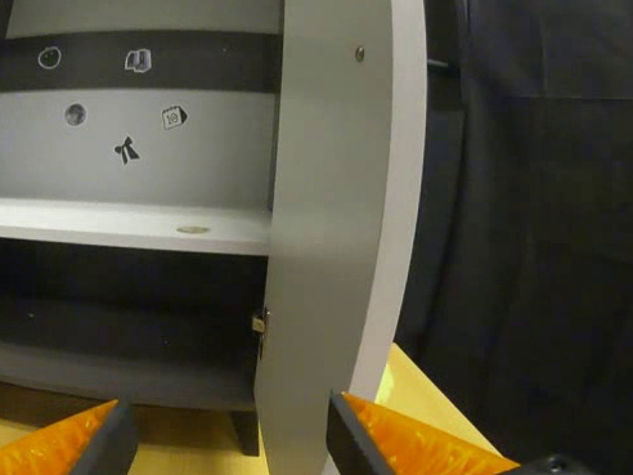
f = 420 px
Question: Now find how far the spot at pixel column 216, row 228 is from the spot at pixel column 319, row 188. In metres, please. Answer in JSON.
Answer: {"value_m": 0.24}

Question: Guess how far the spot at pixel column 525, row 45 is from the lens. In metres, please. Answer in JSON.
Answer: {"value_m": 0.93}

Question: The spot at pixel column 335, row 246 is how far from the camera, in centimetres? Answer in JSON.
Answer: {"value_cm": 22}

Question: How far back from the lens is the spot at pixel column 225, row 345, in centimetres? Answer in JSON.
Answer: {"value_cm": 61}

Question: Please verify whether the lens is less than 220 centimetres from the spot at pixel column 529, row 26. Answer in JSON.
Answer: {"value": true}

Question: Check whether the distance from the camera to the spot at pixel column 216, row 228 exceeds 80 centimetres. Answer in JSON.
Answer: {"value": false}

